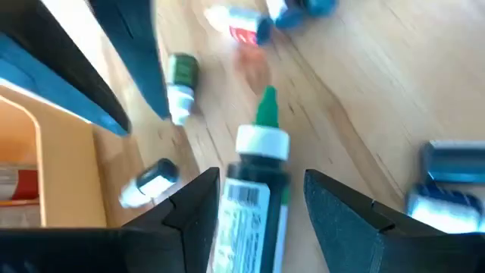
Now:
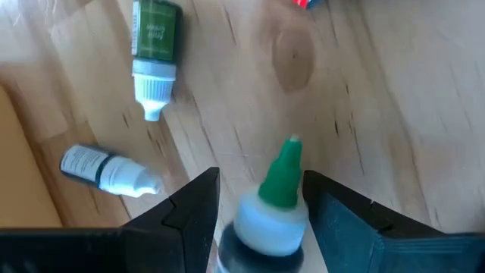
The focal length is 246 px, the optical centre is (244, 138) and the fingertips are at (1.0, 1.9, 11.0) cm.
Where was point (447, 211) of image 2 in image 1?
[385, 152]
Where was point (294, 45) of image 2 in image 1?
[258, 67]
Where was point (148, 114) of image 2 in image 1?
[177, 120]
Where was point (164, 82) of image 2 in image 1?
[187, 99]
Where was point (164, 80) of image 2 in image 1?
[187, 97]
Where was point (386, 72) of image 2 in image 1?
[314, 68]
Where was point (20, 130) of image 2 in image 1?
[94, 158]
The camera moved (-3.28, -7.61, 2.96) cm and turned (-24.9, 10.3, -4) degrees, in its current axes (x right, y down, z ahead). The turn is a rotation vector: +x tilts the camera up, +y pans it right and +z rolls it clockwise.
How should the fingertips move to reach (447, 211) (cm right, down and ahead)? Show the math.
In image 1: (385, 152)
Lens distortion: small
Corrected for the turn = (385, 152) rotated by (24.9, -10.3, 4) degrees = (340, 52)
Disparity in y = 52 − 211 = -159 px
Pixels from centre = 52 − 138 = -86 px
Depth = (focal length × move down − pixels from centre × move ahead) ÷ disparity = (246 × (-7.61) − (-86) × 2.96) ÷ (-159) = (-1872.06 − (-254.56)) ÷ (-159) = -1617.5 ÷ (-159) = 10.2 cm
Right of the camera = (x − centre x) × depth ÷ focal length = (447 − 244) × 10.2 ÷ 246 = 8.4 cm
Down from the camera = (y − centre y) × depth ÷ focal length = (211 − 138) × 10.2 ÷ 246 = 3.0 cm
From the fingertips = (right, down, depth) − fingertips = (8.4, 3.0, 10.2) − (1.0, 1.9, 11.0) = (7.4, 1.1, -0.8) cm
Would the fingertips close on that exact spot? no
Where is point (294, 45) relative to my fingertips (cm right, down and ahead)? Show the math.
In image 1: (258, 67)
Lens distortion: small
Corrected for the turn = (258, 67) rotated by (24.9, -10.3, 4) degrees = (221, -77)
Disparity in y = -77 − 45 = -122 px
Pixels from centre = -77 − 138 = -215 px
Depth = (focal length × move down − pixels from centre × move ahead) ÷ disparity = (246 × (-7.61) − (-215) × 2.96) ÷ (-122) = (-1872.06 − (-636.4)) ÷ (-122) = -1235.66 ÷ (-122) = 10.1 cm
Right of the camera = (x − centre x) × depth ÷ focal length = (294 − 244) × 10.1 ÷ 246 = 2.1 cm
Down from the camera = (y − centre y) × depth ÷ focal length = (45 − 138) × 10.1 ÷ 246 = -3.8 cm
From the fingertips = (right, down, depth) − fingertips = (2.1, -3.8, 10.1) − (1.0, 1.9, 11.0) = (1.1, -5.7, -0.9) cm
Would the fingertips close on that exact spot? no
